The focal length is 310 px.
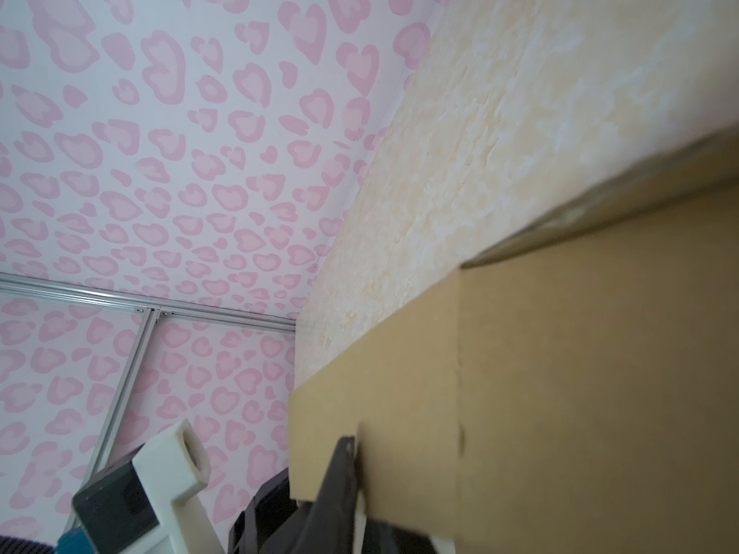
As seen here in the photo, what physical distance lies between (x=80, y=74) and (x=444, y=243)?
62.1 cm

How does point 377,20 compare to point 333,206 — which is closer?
point 377,20

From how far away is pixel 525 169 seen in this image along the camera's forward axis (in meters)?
0.267

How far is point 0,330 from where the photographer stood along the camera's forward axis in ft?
2.280

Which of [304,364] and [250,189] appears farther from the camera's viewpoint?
[304,364]

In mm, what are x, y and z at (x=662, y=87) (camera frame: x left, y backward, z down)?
(-172, -187, -105)

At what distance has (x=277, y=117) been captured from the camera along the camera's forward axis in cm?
56.2

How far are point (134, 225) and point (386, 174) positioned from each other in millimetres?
587

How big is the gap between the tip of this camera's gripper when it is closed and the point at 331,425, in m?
0.031

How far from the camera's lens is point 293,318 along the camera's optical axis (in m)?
1.017

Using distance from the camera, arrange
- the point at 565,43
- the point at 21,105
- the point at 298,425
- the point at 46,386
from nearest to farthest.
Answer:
the point at 298,425 → the point at 565,43 → the point at 21,105 → the point at 46,386

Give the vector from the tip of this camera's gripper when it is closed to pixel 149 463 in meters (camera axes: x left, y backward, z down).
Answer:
(0.096, -0.043, 0.028)

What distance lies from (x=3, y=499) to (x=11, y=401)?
17.8cm

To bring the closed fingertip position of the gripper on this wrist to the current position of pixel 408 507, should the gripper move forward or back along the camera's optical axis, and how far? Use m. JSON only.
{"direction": "back", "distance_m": 0.029}

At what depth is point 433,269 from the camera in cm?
35.8

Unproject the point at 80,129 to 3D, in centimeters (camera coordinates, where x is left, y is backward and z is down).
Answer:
(51.6, -54.3, -24.6)

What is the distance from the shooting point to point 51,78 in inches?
19.11

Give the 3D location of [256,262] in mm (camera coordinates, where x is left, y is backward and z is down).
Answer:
(302, -818, -34)

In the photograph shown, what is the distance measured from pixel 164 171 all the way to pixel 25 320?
0.521 m

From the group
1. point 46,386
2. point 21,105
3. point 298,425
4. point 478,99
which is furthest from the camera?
point 46,386

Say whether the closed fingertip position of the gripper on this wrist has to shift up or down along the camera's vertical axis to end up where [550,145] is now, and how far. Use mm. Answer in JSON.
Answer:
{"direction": "up", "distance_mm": 148}

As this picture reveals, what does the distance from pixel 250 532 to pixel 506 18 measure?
1.517 feet

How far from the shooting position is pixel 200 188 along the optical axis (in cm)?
64.8

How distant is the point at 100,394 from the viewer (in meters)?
0.711

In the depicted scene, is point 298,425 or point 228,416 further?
point 228,416

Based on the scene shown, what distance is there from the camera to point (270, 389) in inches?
35.04

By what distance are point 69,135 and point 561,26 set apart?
0.754m
